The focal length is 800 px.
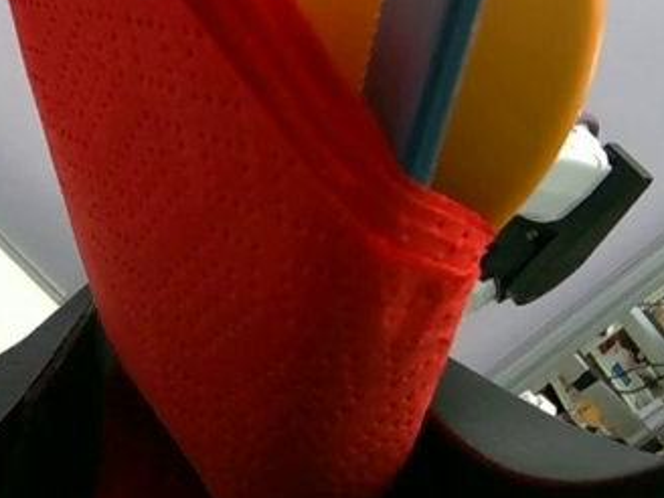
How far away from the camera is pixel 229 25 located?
0.067 m

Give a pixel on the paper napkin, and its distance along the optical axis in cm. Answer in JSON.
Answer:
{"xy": [235, 256], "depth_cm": 7.7}

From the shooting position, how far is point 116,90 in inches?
2.97

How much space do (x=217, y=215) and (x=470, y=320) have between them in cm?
78.4

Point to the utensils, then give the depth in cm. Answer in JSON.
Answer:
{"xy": [507, 51], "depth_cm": 7.9}

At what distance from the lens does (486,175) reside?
82 millimetres

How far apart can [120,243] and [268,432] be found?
2.6cm

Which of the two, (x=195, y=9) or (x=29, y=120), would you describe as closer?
(x=195, y=9)

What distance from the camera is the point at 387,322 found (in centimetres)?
7.6

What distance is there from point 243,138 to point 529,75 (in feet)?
0.096

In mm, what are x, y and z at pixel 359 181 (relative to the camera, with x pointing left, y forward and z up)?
(-2, 71, 6)

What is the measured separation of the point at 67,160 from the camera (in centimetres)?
8.5

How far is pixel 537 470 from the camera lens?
2.58 inches

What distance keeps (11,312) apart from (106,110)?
65.4 centimetres

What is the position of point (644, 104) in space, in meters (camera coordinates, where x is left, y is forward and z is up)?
(-0.294, 0.781, 0.138)

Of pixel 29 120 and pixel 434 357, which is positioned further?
pixel 29 120

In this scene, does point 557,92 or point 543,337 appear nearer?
point 557,92

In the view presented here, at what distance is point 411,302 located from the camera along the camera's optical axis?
0.075 metres

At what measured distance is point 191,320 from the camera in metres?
0.084
